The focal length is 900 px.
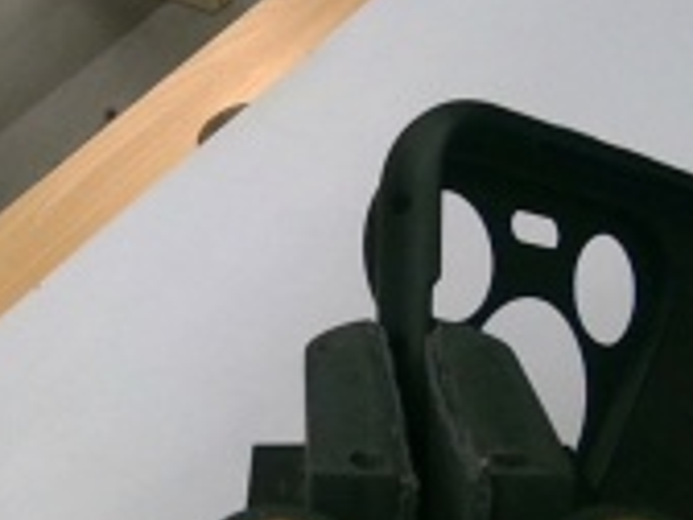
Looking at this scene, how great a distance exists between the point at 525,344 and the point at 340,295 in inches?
3.31

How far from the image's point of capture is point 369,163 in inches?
17.39

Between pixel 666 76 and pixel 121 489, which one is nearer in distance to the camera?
pixel 121 489

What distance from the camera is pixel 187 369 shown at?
1.247ft

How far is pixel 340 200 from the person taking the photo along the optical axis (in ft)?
1.408

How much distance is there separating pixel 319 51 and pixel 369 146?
0.090m

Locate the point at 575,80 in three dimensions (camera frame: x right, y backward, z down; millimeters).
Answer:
(110, -446, -85)

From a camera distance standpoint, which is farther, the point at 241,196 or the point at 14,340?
the point at 241,196

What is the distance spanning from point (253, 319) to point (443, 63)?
0.179m

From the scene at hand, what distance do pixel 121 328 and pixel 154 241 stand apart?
0.175 feet

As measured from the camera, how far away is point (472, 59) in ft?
1.560

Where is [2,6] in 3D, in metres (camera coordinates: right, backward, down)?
(-0.766, -2.010, -0.559)

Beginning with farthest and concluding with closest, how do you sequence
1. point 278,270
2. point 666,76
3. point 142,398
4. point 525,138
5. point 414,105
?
point 414,105
point 666,76
point 278,270
point 142,398
point 525,138

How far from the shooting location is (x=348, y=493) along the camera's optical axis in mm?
77

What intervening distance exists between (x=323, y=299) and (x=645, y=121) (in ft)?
0.550

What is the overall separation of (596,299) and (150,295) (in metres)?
0.198

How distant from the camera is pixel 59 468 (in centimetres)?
36.0

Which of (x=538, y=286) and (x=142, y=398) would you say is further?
(x=142, y=398)

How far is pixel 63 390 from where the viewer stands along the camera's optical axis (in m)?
0.388

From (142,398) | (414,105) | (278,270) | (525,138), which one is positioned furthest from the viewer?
(414,105)

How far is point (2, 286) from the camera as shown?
474mm

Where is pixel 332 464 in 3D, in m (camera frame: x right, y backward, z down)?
(-0.001, -0.078, 0.018)

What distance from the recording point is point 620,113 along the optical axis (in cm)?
42.5
